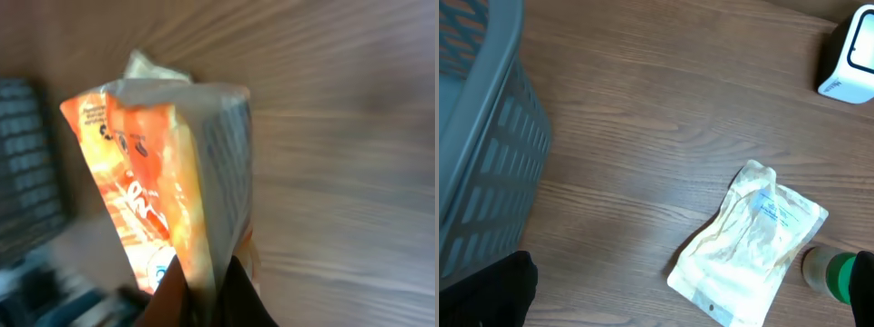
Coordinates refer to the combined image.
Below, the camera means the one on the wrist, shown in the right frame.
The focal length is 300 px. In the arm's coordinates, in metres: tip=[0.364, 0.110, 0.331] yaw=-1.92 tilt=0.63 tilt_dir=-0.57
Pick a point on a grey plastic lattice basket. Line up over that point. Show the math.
Grey plastic lattice basket: pixel (470, 155)
Where the gripper would land: (639, 224)
Offset right in the image ≈ -0.108 m
Offset up in the image ≈ 0.048 m
Image right, in the arm's axes = (cos(yaw), sin(yaw)) = (cos(-1.92), sin(-1.92)) = (-0.342, -0.940)
Image up, in the arm's axes = (-sin(yaw), cos(yaw)) = (0.940, -0.342)
Move = offset right × image right + offset up × image up = -0.108 × (-0.342, -0.940) + 0.048 × (0.940, -0.342) = (0.082, 0.085) m
Target = tip + move = (0.364, 0.110) + (0.082, 0.085) = (0.446, 0.195) m
Distance to move = √(0.082² + 0.085²) = 0.118 m
Lined up to begin with (within 0.02 m)? 0.118 ≥ 0.02, so no
